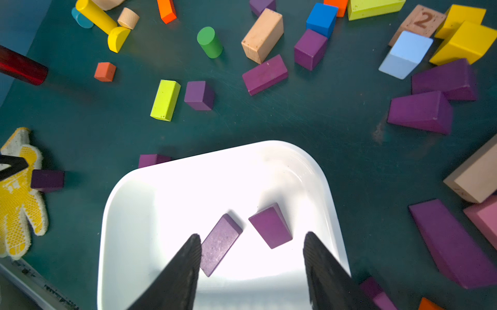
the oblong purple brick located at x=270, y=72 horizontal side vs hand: right
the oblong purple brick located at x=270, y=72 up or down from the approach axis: up
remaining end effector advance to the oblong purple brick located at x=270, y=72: 0.195 metres
